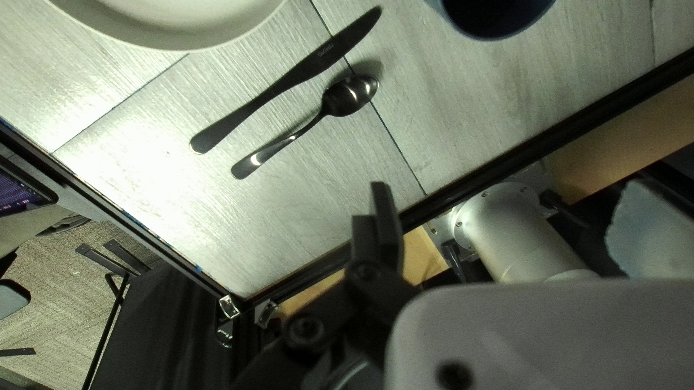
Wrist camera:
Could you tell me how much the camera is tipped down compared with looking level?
about 52°
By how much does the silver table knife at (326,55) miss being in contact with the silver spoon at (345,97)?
about 1.6 centimetres
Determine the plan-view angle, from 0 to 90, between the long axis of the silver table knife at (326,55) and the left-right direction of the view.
about 32°
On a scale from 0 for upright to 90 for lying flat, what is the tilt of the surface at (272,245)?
about 90°
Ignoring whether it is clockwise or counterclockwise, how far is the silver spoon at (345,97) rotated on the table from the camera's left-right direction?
about 31°
